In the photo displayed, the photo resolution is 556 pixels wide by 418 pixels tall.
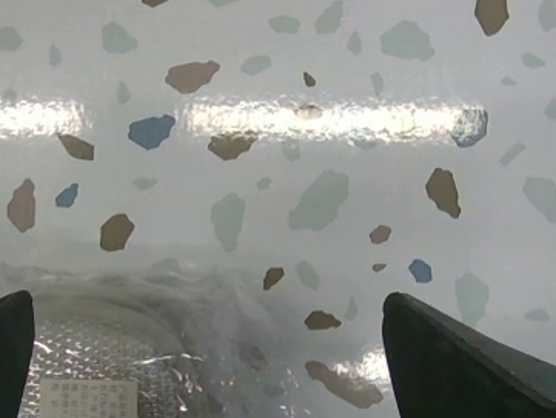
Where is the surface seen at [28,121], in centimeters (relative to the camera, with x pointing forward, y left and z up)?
(23.3, 9.9, 3.5)

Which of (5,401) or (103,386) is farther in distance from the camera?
(103,386)

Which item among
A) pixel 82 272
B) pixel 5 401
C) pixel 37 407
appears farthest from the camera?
pixel 82 272

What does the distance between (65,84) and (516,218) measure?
18.1 centimetres

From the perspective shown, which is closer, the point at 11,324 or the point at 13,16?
the point at 11,324

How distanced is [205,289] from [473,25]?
0.466 ft

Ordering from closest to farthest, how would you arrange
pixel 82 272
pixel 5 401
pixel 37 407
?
pixel 5 401 → pixel 37 407 → pixel 82 272

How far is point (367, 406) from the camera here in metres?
0.23

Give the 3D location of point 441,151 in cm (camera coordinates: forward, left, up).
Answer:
(23.7, -6.1, 2.1)

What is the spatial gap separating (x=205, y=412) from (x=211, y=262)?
0.209ft

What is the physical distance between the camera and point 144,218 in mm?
234

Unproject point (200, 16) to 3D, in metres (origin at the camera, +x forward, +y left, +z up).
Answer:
(0.236, 0.030, 0.074)

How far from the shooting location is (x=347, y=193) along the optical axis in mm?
236

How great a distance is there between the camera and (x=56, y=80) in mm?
234

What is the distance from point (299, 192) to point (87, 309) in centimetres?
9.2

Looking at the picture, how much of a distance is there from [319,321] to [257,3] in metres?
0.12

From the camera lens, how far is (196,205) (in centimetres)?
23.4

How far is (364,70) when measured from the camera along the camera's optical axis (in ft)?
0.78

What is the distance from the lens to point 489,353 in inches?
4.14

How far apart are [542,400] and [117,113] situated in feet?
0.62

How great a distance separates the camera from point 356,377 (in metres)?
0.23

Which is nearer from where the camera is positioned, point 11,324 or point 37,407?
point 11,324

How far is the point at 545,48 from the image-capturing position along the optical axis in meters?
0.24
